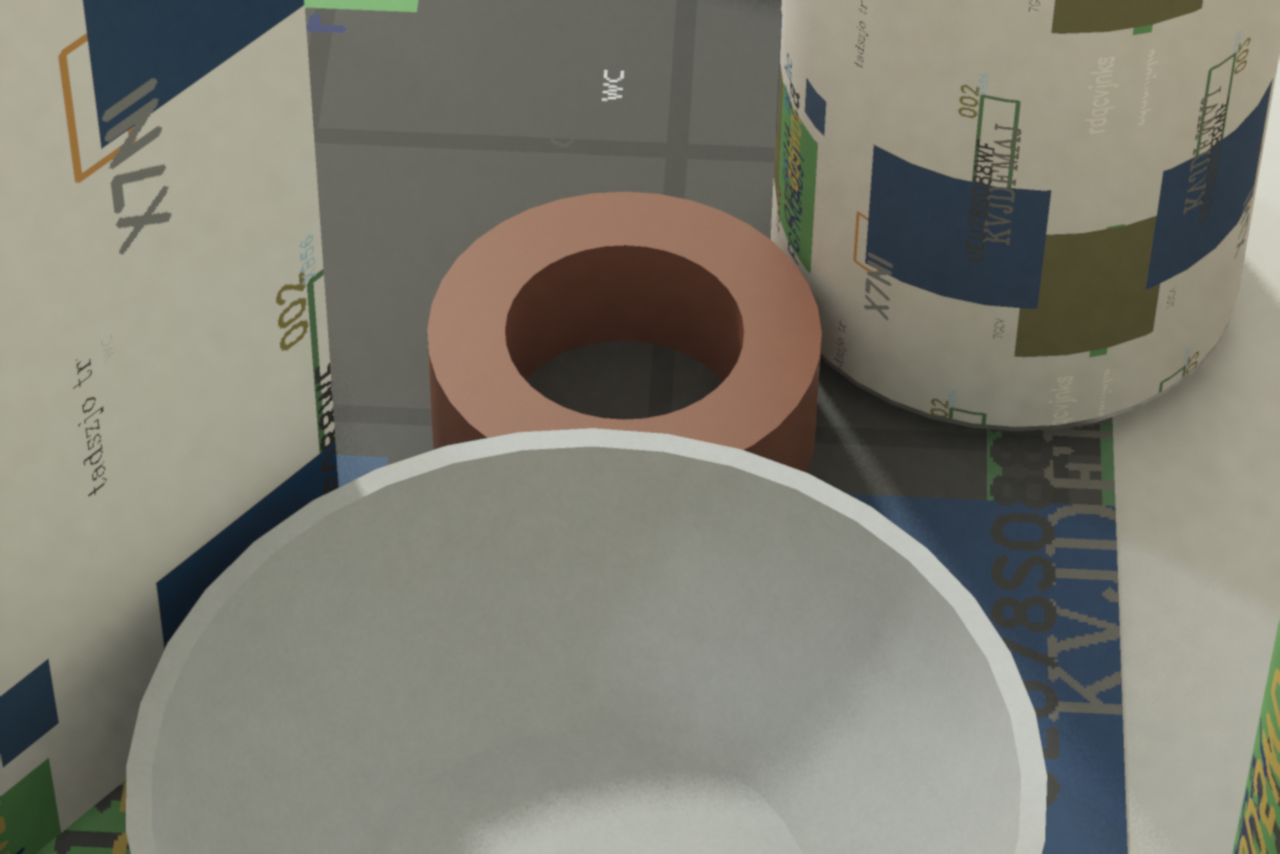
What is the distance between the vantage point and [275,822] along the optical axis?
0.492 m

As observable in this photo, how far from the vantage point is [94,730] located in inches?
19.61

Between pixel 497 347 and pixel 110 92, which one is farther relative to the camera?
pixel 497 347

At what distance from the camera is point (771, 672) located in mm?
508

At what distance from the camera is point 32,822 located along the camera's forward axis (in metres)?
0.498

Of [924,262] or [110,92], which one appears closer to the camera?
[110,92]

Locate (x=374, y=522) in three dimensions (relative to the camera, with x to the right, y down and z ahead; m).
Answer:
(-0.033, 0.012, 0.502)

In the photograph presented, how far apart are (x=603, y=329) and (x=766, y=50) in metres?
0.065

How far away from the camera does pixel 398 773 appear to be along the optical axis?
1.657ft

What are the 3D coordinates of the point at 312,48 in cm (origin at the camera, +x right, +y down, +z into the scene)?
(-4.9, -5.7, 60.2)

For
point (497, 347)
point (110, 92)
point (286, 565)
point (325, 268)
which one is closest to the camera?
point (110, 92)

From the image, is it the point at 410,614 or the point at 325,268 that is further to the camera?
the point at 325,268

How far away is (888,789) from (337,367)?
4.32 inches

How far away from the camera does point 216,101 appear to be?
1.473ft

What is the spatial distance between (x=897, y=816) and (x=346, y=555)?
7.6 cm

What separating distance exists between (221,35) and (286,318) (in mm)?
50

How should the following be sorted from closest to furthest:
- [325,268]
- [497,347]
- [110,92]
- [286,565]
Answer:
[110,92] < [286,565] < [497,347] < [325,268]

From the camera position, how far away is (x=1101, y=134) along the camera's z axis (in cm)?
50.6

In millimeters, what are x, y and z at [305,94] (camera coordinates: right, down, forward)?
(-38, -38, 462)

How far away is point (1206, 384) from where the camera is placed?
55.9cm

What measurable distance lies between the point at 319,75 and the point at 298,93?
13.9cm

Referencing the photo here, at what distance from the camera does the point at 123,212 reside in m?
0.446

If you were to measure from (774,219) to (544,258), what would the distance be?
3.5cm
